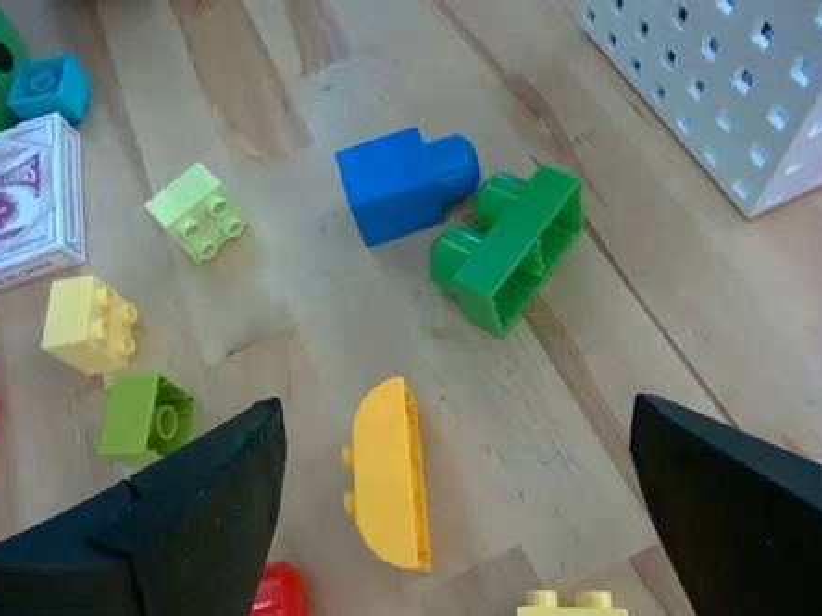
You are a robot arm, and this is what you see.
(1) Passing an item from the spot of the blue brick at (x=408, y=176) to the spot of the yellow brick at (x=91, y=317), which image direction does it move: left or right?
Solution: Left.
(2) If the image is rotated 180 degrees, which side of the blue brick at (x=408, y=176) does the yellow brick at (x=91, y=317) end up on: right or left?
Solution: Right.
